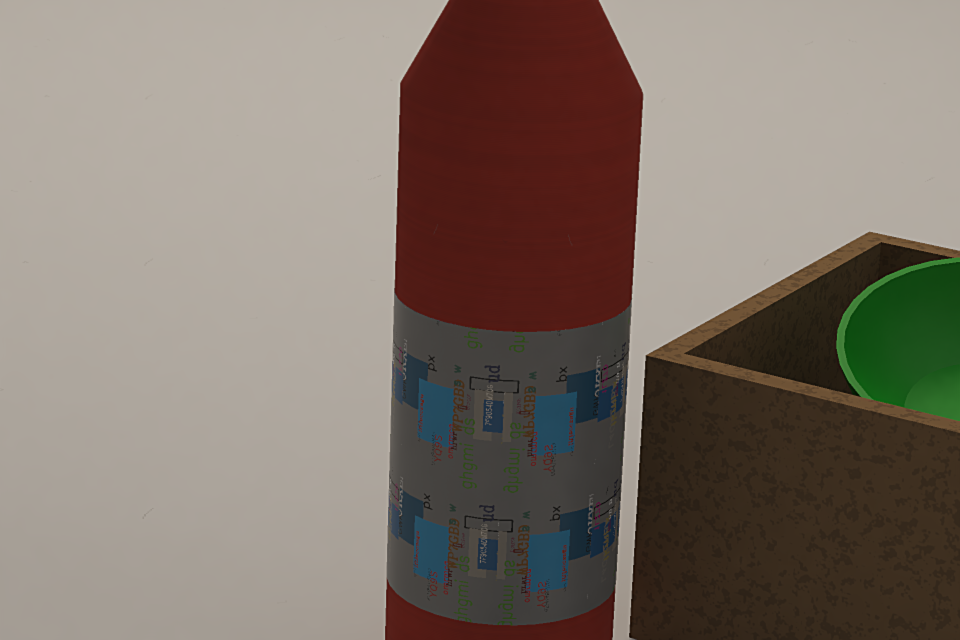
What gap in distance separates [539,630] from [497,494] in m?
0.06

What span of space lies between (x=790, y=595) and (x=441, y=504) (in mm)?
146

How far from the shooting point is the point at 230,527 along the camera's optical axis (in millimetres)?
1227

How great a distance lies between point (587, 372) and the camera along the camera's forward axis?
103.0 cm

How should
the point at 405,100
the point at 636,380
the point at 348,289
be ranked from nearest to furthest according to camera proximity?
the point at 405,100 < the point at 636,380 < the point at 348,289

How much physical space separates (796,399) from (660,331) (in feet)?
1.37

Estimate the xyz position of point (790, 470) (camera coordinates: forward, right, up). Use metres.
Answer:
(1.078, 0.117, -0.057)

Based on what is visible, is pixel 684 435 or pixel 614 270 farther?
pixel 684 435

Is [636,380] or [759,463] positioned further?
[636,380]

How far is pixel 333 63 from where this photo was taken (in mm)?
1981

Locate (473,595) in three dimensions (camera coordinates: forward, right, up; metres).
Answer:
(1.051, -0.002, -0.101)

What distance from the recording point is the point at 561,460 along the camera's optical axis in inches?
40.80

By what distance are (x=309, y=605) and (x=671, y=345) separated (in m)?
0.18

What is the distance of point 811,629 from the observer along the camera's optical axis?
1.09 meters

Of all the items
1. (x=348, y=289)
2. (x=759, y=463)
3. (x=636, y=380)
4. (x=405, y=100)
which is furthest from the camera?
(x=348, y=289)

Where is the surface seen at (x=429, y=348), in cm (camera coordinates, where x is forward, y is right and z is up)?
(103.0, -1.8, -1.0)

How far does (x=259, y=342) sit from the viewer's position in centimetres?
144.6

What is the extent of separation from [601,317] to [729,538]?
124 millimetres

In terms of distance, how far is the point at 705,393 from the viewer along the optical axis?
1.09 m

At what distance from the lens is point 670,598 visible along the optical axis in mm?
1123

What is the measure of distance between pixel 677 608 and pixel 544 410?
0.14 m

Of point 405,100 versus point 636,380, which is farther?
point 636,380

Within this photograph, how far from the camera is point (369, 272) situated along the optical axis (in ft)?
5.11
